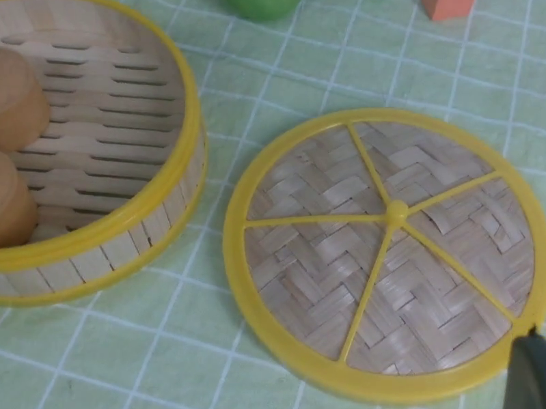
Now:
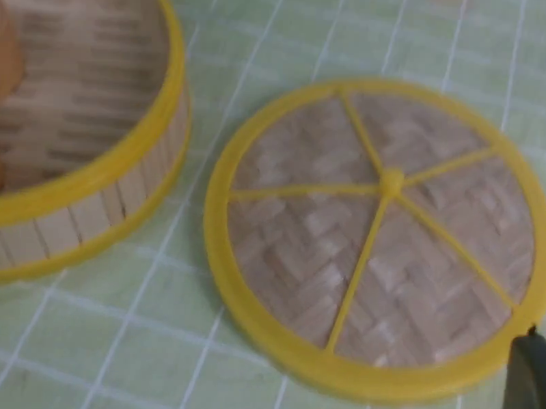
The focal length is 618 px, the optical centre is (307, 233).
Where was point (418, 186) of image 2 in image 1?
[423, 213]
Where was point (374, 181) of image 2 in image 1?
[381, 210]
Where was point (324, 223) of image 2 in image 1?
[335, 249]
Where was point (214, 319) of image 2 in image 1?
[237, 332]
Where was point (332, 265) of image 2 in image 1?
[343, 287]
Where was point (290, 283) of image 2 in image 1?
[304, 305]
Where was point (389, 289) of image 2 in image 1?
[397, 307]
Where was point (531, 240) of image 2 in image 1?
[531, 258]
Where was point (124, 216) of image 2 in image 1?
[151, 245]
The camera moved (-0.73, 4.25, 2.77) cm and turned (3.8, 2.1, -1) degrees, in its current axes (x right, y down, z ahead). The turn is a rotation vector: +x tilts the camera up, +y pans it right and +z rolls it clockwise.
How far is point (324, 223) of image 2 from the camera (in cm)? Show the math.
Same point in image 1: (335, 249)
Lens distortion: small
Without the rotation = (335, 249) rotated by (-3.8, -2.1, 1) degrees = (312, 290)
Parallax in y = 290 - 223 = 67 px
Pixels from centre = 290 - 233 = 57 px
Depth = (focal length * move down - pixels from centre * move ahead) / parallax = (618 * 4.25 - 57 * 2.77) / 67 = (2626.5 - 157.89) / 67 = 2468.61 / 67 = 36.8 cm
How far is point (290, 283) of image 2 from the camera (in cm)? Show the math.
Same point in image 1: (304, 305)
Lens distortion: small
Without the rotation = (304, 305) rotated by (-3.8, -2.1, 1) degrees = (280, 347)
Parallax in y = 347 - 283 = 64 px
Pixels from centre = 347 - 233 = 114 px
Depth = (focal length * move down - pixels from centre * move ahead) / parallax = (618 * 4.25 - 114 * 2.77) / 64 = (2626.5 - 315.78) / 64 = 2310.72 / 64 = 36.1 cm
